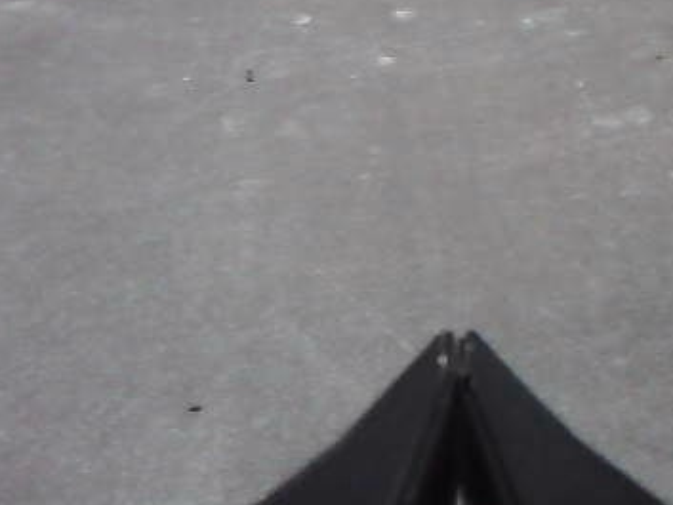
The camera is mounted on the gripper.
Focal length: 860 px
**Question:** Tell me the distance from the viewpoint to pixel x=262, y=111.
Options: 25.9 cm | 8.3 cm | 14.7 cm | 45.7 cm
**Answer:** 45.7 cm

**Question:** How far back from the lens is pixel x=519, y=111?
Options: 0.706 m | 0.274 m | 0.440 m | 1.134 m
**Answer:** 0.440 m

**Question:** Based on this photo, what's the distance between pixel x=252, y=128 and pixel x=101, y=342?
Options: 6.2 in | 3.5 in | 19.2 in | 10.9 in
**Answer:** 6.2 in

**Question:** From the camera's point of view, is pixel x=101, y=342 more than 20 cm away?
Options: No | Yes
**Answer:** Yes

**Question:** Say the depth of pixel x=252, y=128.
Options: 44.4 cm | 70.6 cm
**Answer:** 44.4 cm

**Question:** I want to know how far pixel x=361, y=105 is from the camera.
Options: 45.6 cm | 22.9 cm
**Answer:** 45.6 cm

